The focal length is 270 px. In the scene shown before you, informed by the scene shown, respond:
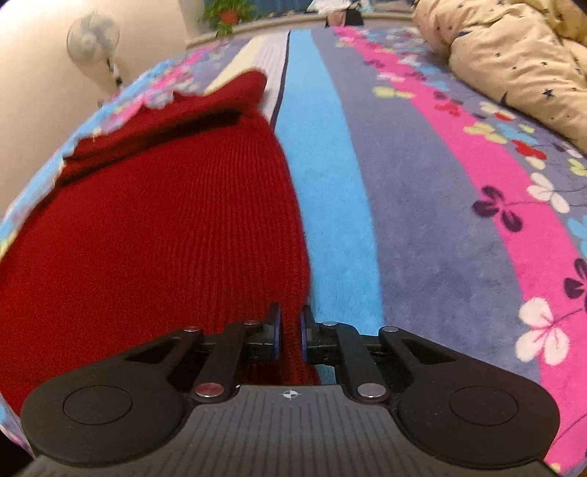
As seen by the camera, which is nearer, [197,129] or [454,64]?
[197,129]

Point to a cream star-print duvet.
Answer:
(514, 62)

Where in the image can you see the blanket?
(433, 205)

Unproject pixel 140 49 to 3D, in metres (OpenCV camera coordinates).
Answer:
(-1.145, -1.499, 1.458)

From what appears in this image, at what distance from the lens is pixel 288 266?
173 millimetres

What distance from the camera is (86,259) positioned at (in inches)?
7.99

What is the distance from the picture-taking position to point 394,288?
0.609 feet

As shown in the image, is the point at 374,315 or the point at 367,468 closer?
the point at 367,468

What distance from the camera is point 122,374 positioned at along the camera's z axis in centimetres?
5.6

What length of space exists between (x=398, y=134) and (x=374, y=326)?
0.853ft

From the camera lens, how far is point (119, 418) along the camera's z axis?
0.041 metres

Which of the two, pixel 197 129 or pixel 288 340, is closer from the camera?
pixel 288 340

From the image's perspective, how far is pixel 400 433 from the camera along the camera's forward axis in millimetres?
42

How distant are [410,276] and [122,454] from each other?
198 millimetres

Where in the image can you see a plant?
(225,13)

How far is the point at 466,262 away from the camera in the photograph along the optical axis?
0.188 m

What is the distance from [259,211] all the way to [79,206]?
0.240m

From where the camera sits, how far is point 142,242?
8.02 inches

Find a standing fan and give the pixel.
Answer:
(93, 37)

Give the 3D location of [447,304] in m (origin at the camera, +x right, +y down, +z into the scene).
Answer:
(0.111, 0.041, 0.170)

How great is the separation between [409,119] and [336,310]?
32.0 cm
